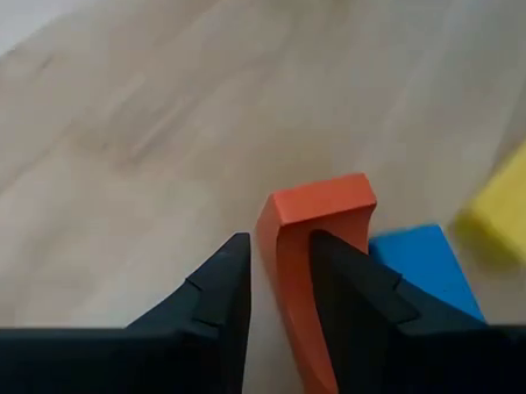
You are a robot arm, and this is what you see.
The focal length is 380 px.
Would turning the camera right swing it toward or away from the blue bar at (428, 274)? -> Toward.
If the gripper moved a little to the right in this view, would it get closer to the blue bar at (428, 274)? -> Yes.
